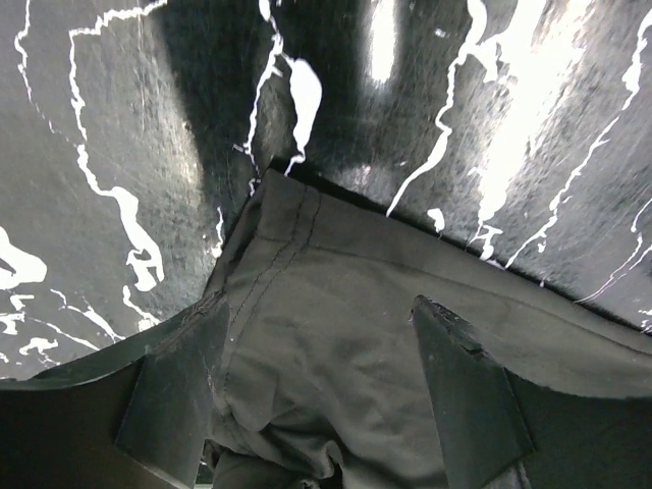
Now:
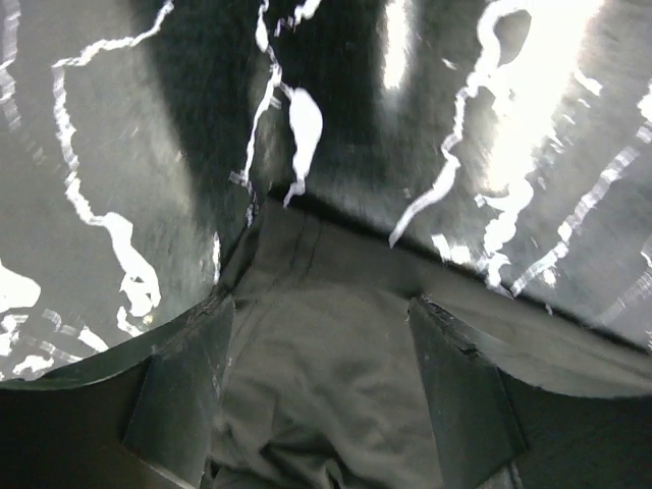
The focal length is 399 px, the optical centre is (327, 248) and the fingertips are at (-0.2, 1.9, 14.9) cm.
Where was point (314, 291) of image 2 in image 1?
[314, 266]
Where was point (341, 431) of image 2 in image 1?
[341, 411]
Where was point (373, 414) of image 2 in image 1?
[372, 393]
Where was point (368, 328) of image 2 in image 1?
[366, 305]
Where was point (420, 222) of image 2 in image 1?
[414, 192]
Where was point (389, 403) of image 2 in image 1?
[388, 383]
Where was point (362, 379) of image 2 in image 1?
[360, 357]
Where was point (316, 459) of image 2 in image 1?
[316, 441]
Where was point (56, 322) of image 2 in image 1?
[61, 302]
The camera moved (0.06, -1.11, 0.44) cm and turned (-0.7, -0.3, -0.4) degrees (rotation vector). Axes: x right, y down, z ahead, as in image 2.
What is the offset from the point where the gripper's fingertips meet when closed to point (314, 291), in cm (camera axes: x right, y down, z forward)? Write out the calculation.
Match in image 1: (314, 266)
Lens distortion: small
Corrected for the turn = (314, 266) rotated by (0.7, 0.3, 0.4) degrees = (316, 261)
Parallax in y = 261 - 291 = -30 px
Pixels from centre = 261 - 248 = 13 px
Depth = (focal length × move down - pixels from centre × move ahead) / parallax = (399 × (-1.11) - 13 × 0.44) / (-30) = (-442.89 - 5.72) / (-30) = -448.61 / (-30) = 15.0 cm
Right of the camera = (x - centre x) × depth / focal length = (314 - 327) × 15.0 / 399 = -0.5 cm
Down from the camera = (y - centre y) × depth / focal length = (291 - 248) × 15.0 / 399 = 1.6 cm
From the fingertips = (right, down, depth) - fingertips = (-0.5, 1.6, 15.0) - (-0.2, 1.9, 14.9) = (-0.3, -0.3, 0.1) cm
Would the fingertips close on that exact spot? yes
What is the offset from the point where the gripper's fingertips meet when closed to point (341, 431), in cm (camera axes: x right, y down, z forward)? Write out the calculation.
Match in image 1: (341, 411)
Lens distortion: small
Corrected for the turn = (341, 411) rotated by (0.7, 0.3, 0.4) degrees = (342, 405)
Parallax in y = 405 - 431 = -26 px
Pixels from centre = 405 - 248 = 157 px
Depth = (focal length × move down - pixels from centre × move ahead) / parallax = (399 × (-1.11) - 157 × 0.44) / (-26) = (-442.89 - 69.08) / (-26) = -511.97 / (-26) = 19.7 cm
Right of the camera = (x - centre x) × depth / focal length = (341 - 327) × 19.7 / 399 = 0.7 cm
Down from the camera = (y - centre y) × depth / focal length = (431 - 248) × 19.7 / 399 = 9.0 cm
From the fingertips = (right, down, depth) - fingertips = (0.7, 9.0, 19.7) - (-0.2, 1.9, 14.9) = (0.9, 7.1, 4.8) cm
Would the fingertips close on that exact spot? no
